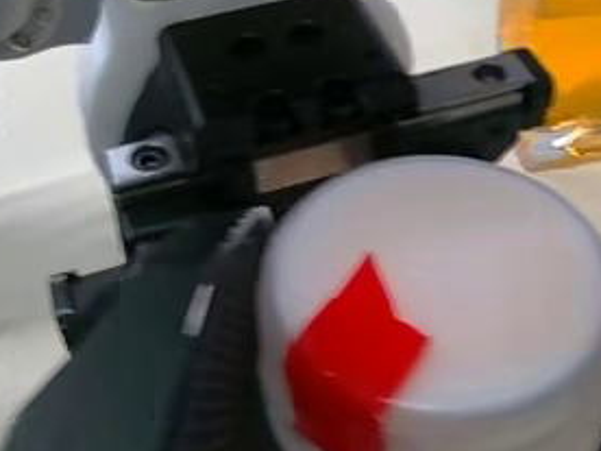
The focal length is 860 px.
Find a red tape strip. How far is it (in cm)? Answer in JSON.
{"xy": [356, 351], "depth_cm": 8.7}
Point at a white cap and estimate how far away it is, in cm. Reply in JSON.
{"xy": [438, 295], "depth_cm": 9.3}
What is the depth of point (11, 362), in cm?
31.8
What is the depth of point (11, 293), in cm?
34.5
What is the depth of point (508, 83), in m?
0.151
